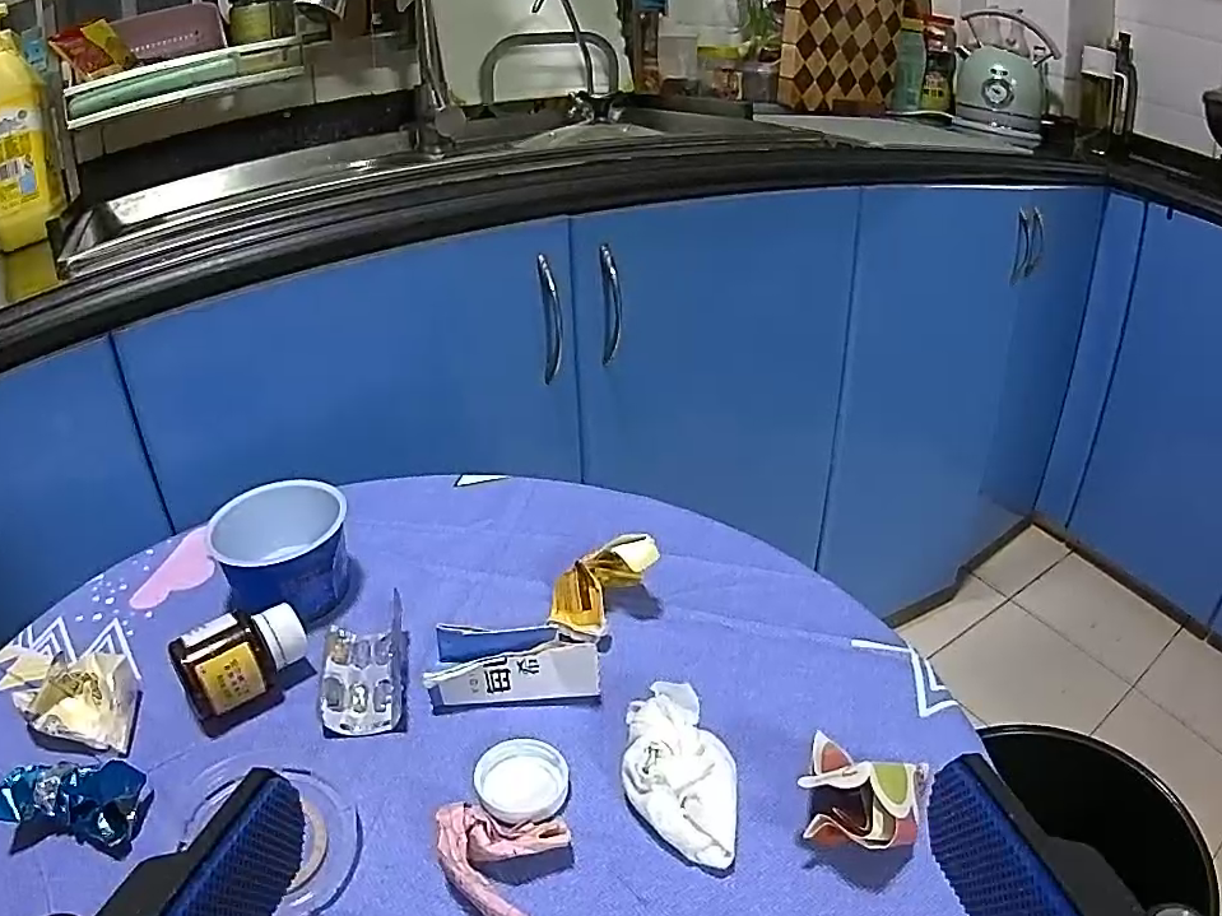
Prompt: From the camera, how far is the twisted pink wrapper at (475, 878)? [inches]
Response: 11.0 in

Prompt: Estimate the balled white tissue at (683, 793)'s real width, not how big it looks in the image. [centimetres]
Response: 4.8 cm

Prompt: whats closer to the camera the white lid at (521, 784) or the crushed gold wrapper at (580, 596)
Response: The white lid

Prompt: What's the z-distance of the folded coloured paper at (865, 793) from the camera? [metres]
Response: 0.273 m

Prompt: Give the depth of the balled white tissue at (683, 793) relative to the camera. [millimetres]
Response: 310 mm

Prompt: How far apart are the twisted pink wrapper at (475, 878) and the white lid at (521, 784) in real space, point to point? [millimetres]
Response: 60 mm

